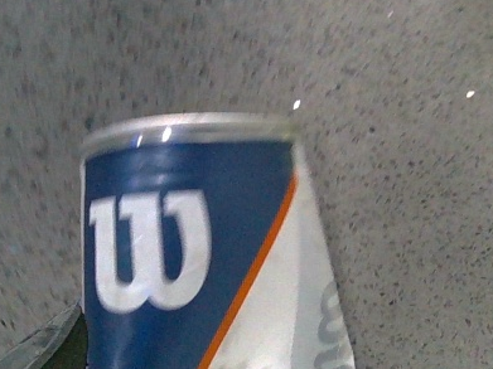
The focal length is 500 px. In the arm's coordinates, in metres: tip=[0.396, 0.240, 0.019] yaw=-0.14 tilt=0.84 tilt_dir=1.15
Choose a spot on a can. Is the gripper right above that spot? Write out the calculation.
Can: at (211, 329)
Where the gripper would land: (237, 328)
Gap right in the picture ≈ -0.007 m
Gap up in the picture ≈ 0.000 m
Picture right, in the arm's axes = (cos(yaw), sin(yaw)) = (cos(-0.14), sin(-0.14)) = (0.990, -0.140)
Picture up, in the arm's axes = (-sin(yaw), cos(yaw)) = (0.140, 0.990)
Move = gap right × picture right + gap up × picture up = -0.007 × (0.990, -0.140) + 0.000 × (0.140, 0.990) = (-0.007, 0.001) m
New position = tip + move = (0.396, 0.240) + (-0.007, 0.001) = (0.389, 0.241) m
Distance to move = √((-0.007)² + 0.001²) = 0.007 m
Lined up (within 0.02 m)? 0.007 < 0.02, so yes
